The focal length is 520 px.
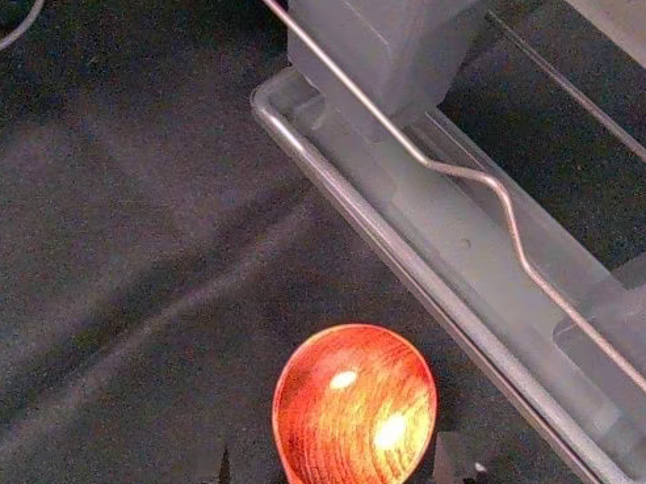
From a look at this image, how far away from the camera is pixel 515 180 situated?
26.4 centimetres

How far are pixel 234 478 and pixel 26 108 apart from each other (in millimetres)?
204

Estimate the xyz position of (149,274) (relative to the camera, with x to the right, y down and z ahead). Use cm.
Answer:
(-8.0, 1.5, 23.2)

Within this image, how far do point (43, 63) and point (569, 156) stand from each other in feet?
0.896

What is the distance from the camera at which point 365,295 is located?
23.4 centimetres

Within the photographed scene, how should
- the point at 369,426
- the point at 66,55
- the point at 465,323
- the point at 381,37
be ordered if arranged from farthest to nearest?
the point at 66,55
the point at 465,323
the point at 369,426
the point at 381,37

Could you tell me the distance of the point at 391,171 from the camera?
0.245m

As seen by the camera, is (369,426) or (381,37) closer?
(381,37)

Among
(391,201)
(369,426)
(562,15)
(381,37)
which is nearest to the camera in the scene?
(381,37)

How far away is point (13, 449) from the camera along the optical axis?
206 millimetres

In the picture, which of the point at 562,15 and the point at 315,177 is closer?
the point at 315,177

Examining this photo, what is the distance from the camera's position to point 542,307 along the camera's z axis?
0.226 meters

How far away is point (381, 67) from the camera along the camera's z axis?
0.181m

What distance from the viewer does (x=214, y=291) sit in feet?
0.760

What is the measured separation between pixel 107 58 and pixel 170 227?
10.0 cm

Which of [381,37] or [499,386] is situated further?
[499,386]

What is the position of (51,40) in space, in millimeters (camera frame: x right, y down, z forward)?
(-141, -105, 264)

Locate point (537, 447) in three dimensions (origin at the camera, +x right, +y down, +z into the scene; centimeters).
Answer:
(9.0, 8.7, 21.7)

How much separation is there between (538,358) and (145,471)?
0.171 metres

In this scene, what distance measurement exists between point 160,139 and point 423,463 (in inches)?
7.53

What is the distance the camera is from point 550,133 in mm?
276

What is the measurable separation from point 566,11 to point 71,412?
337mm

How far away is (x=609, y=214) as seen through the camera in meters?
0.262
